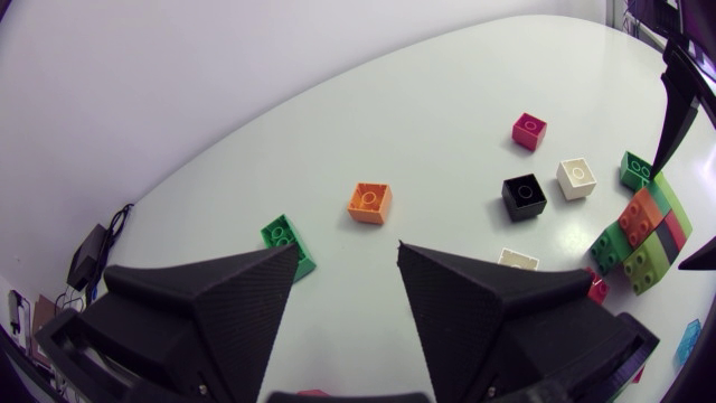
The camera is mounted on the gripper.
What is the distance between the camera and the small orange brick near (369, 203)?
Approximately 22.6 cm.
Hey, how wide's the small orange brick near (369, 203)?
Approximately 3.7 cm.
